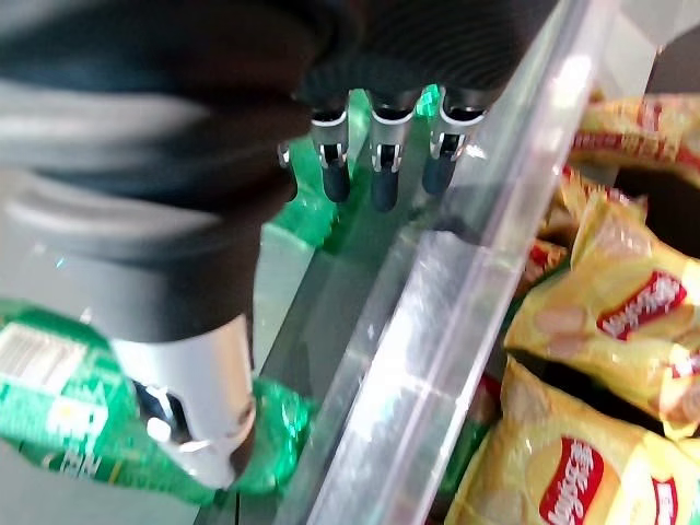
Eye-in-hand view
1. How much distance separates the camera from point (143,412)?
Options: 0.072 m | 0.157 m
0.072 m
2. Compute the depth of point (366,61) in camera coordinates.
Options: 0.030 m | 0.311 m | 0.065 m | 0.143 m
0.065 m
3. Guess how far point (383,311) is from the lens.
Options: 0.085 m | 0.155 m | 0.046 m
0.155 m
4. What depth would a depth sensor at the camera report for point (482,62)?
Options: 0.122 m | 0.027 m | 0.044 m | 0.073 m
0.073 m
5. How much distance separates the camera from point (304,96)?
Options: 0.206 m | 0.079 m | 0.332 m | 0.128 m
0.079 m
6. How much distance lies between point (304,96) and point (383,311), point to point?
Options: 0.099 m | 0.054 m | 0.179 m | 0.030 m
0.099 m
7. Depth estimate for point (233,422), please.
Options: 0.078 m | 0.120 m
0.078 m
